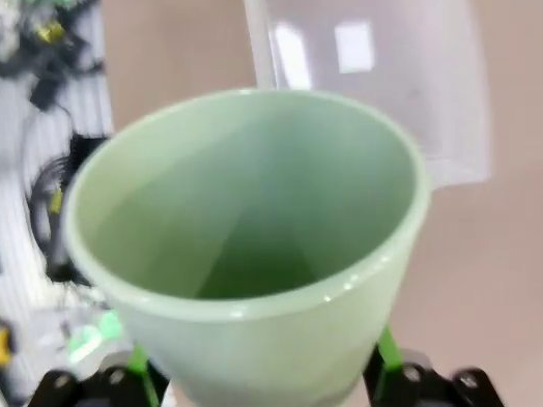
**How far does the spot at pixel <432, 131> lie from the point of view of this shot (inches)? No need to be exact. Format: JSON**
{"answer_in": 15}

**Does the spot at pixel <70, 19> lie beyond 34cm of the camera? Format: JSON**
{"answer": true}

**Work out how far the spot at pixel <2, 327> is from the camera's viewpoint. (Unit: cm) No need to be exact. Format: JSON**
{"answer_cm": 63}

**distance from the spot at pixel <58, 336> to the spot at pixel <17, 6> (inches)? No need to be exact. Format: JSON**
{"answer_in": 24}

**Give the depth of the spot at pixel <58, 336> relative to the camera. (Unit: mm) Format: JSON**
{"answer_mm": 600}

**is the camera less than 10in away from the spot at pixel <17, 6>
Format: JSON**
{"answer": false}

